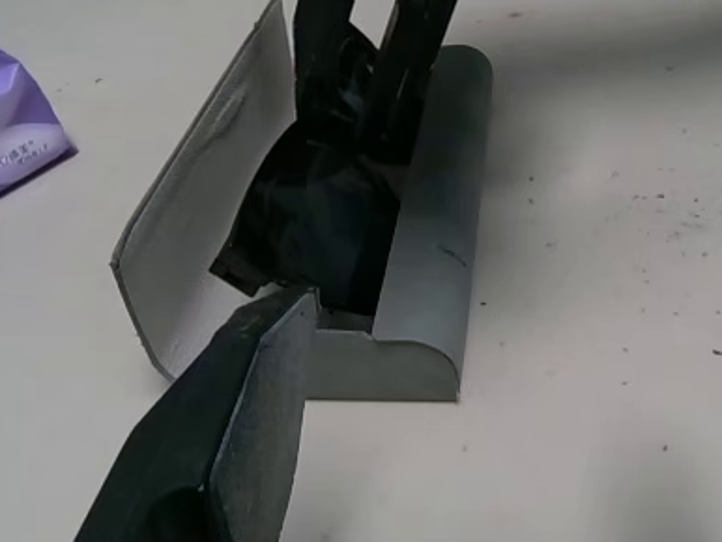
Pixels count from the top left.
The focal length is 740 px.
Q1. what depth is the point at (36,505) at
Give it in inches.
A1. ~8.0 in.

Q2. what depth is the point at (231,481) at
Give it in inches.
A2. ~3.4 in.

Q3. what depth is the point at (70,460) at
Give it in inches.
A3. ~8.3 in.

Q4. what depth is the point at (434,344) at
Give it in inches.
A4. ~7.3 in.

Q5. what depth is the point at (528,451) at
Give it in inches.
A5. ~7.1 in.

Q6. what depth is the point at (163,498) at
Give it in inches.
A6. ~3.1 in.

